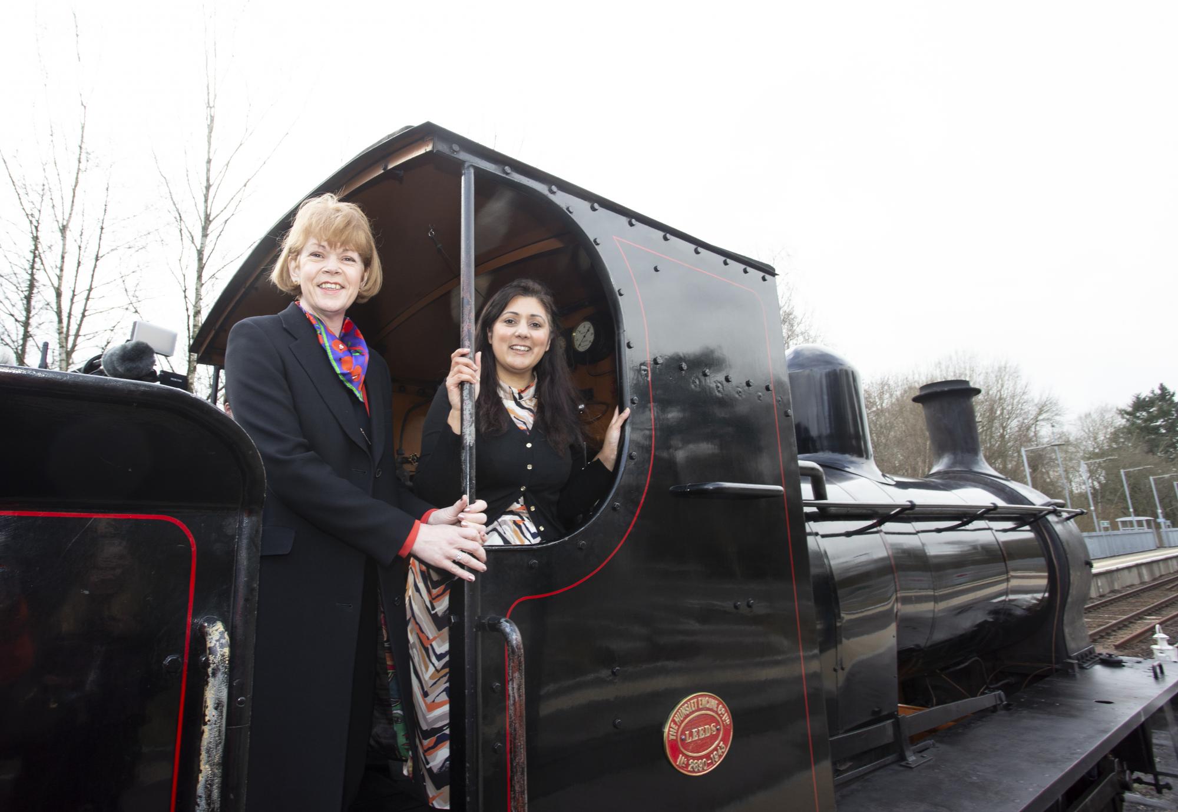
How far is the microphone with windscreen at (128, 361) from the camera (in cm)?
139.1
